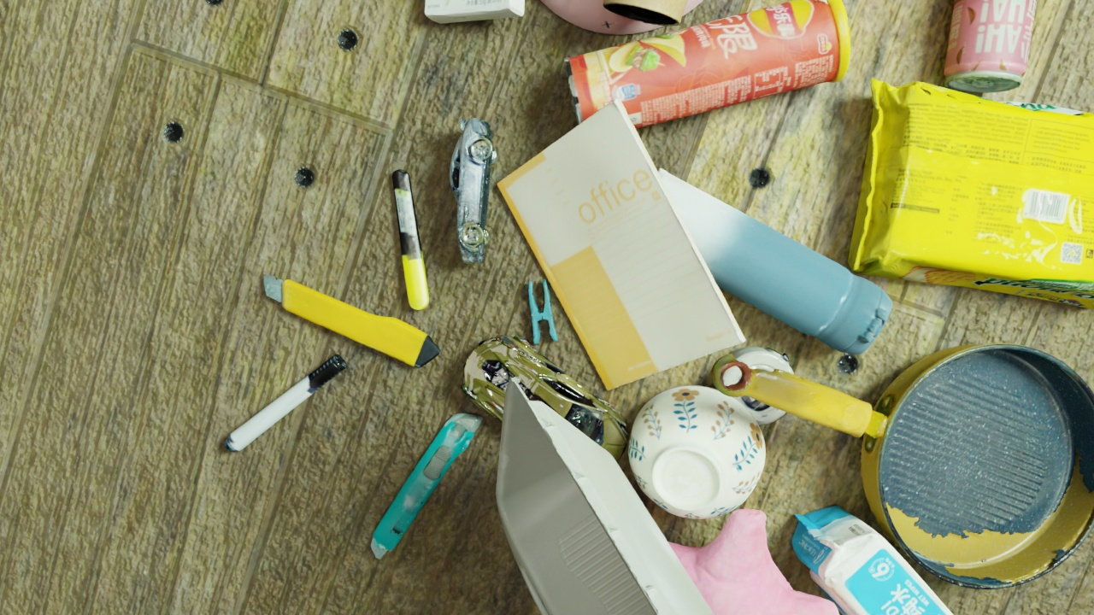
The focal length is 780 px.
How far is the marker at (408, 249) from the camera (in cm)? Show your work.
Opposite edges: (400, 169), (419, 310)
Actual size across the view ≈ 12.4 cm
Size in the image = √((419 - 400)² + (310 - 169)²) = 142 px
Depth = focal length × actual size / size in the image = 780 × 12.4 / 142 = 68.1 cm
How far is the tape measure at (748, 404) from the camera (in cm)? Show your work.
Opposite edges: (759, 346), (759, 425)
Actual size across the view ≈ 6.6 cm
Size in the image = 425 - 346 = 79 px
Depth = focal length × actual size / size in the image = 780 × 6.6 / 79 = 65.2 cm
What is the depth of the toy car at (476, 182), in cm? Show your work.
Opposite edges: (478, 118), (465, 262)
Actual size across the view ≈ 12.1 cm
Size in the image = √((478 - 465)² + (262 - 118)²) = 145 px
Depth = focal length × actual size / size in the image = 780 × 12.1 / 145 = 65.1 cm
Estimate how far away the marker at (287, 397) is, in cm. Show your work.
Opposite edges: (227, 448), (342, 358)
Actual size across the view ≈ 13.0 cm
Size in the image = √((342 - 227)² + (448 - 358)²) = 146 px
Depth = focal length × actual size / size in the image = 780 × 13.0 / 146 = 69.5 cm
